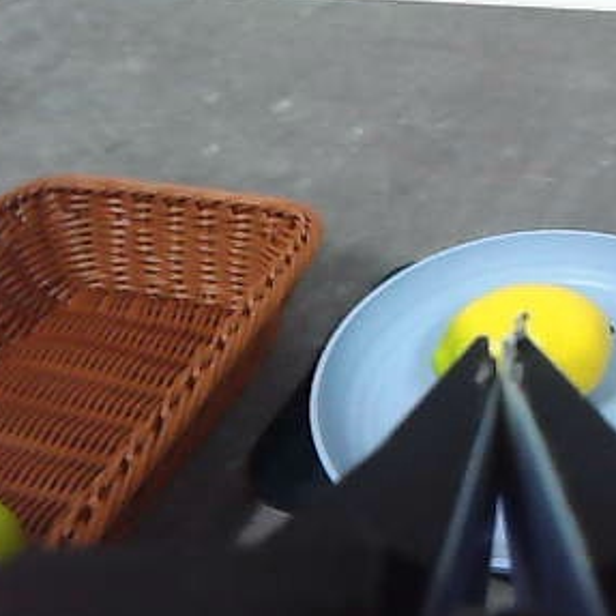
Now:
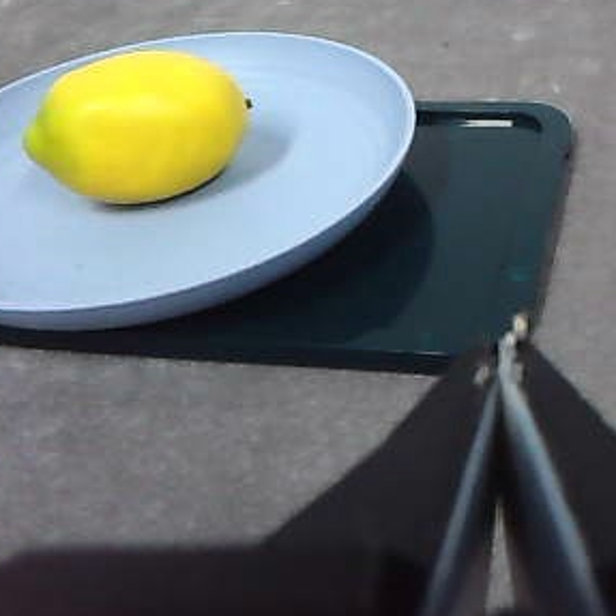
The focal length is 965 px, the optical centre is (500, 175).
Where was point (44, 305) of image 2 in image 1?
hidden
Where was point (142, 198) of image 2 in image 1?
hidden
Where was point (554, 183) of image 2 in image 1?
out of view
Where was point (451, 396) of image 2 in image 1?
on the gripper
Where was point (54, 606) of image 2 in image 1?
on the gripper
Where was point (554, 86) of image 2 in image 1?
out of view
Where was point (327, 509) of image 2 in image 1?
on the gripper
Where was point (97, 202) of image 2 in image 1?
hidden
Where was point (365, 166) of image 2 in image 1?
out of view
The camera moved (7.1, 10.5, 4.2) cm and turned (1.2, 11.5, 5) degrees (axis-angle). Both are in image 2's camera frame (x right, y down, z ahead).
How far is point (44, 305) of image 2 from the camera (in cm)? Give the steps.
Same point in image 1: hidden, so can't triangulate
Estimated depth ≈ 29.1 cm
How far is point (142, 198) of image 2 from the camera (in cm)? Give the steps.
Same point in image 1: hidden, so can't triangulate
Estimated depth ≈ 35.9 cm
